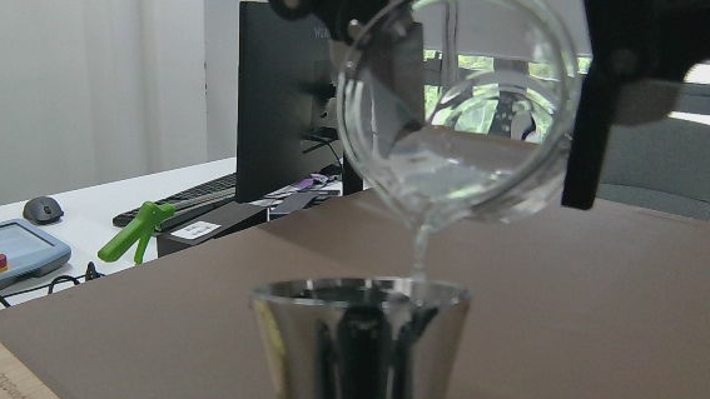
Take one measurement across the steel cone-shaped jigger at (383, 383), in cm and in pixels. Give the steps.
Actual span ≈ 3.8 cm
Edge pixels: (273, 383), (448, 383)
Span in the image = 448 - 273 = 175 px
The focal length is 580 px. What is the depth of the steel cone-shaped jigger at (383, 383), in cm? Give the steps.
Depth = focal length × actual span / span in the image = 580 × 3.8 / 175 = 12.6 cm
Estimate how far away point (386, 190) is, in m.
0.135
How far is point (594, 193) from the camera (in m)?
0.160
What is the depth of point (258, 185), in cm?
97.8
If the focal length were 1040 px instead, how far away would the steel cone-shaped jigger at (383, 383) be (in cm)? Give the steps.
Depth = focal length × actual span / span in the image = 1040 × 3.8 / 175 = 22.6 cm
